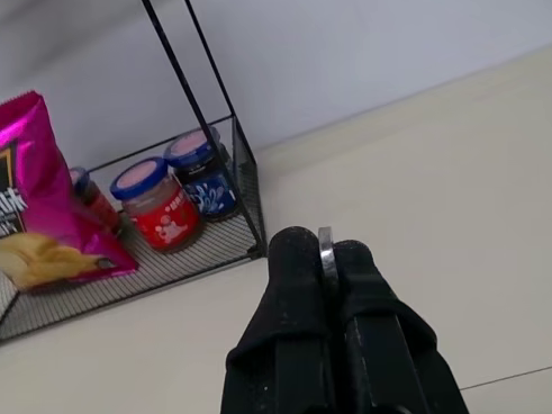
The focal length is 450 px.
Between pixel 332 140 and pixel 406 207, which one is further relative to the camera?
pixel 332 140

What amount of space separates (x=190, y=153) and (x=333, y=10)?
0.796 ft

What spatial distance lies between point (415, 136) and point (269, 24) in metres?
0.208

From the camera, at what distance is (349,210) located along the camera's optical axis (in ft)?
1.332

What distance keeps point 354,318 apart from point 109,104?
0.546 m

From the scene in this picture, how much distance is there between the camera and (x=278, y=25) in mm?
515

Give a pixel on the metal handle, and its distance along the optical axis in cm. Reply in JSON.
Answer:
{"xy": [325, 257], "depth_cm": 8.9}

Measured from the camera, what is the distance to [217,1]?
497mm

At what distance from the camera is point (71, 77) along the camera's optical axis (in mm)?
532

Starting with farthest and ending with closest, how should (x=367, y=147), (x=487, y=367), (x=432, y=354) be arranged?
1. (x=367, y=147)
2. (x=487, y=367)
3. (x=432, y=354)

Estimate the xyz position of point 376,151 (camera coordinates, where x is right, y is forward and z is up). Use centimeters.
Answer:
(10.7, 48.0, 5.9)

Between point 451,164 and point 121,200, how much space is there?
0.306 m

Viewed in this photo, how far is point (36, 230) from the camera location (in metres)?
0.387

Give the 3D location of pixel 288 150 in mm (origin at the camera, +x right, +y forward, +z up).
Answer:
(16, 554, 70)

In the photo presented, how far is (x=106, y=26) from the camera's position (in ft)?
1.656

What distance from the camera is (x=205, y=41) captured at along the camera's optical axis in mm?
502

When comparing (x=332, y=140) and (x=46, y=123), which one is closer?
(x=46, y=123)

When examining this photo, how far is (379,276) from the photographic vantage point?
0.274 feet
